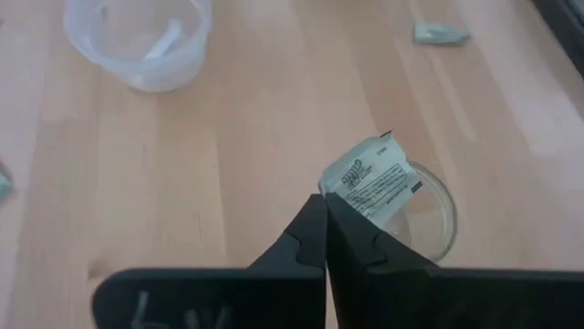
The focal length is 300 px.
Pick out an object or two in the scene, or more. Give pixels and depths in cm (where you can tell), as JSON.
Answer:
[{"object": "packet", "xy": [166, 41], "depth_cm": 27.3}, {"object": "small clear glass cup", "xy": [429, 215]}]

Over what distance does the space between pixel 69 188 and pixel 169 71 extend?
11.6 centimetres

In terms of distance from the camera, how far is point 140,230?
0.22m

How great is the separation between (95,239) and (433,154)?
0.917 feet

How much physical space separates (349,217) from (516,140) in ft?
0.90

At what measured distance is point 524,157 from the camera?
0.884 feet

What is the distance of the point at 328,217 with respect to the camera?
0.287 feet

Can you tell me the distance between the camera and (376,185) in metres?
0.12

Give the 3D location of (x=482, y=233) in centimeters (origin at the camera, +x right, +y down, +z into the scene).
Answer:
(15.6, 5.6, 23.9)

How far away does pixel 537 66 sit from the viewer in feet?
1.02

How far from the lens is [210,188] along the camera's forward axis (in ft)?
0.76

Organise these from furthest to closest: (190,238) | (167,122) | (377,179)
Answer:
(167,122), (190,238), (377,179)

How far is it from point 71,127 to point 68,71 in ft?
0.19

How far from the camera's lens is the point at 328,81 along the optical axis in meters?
0.28

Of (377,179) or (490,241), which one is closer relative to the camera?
(377,179)

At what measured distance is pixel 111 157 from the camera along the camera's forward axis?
0.770 feet

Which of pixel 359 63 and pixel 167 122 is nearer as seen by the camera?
pixel 167 122

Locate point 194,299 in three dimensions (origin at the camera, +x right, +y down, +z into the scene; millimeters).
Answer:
(-11, 16, 34)
